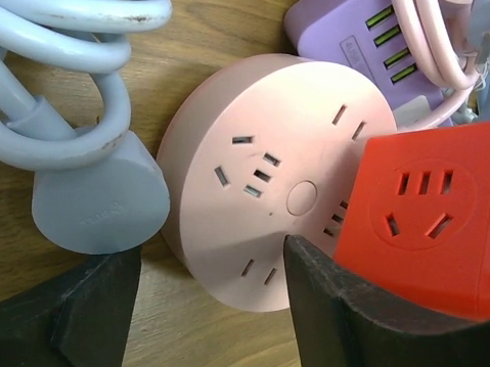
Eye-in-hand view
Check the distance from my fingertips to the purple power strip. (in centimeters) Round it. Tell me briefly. Around 10 cm, I'd say.
